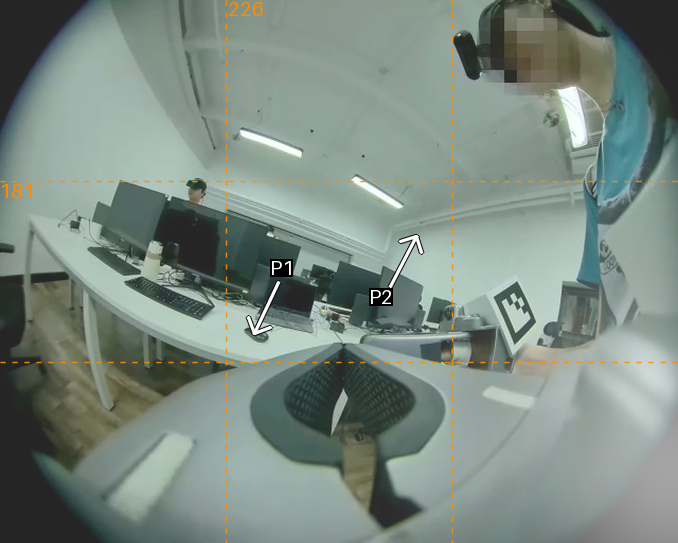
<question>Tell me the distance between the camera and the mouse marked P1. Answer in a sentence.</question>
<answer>The mouse marked P1 appears at a camera distance of 0.54 m.</answer>
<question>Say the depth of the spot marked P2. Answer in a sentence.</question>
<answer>The range from the camera to the spot marked P2 is 3.52 m.</answer>
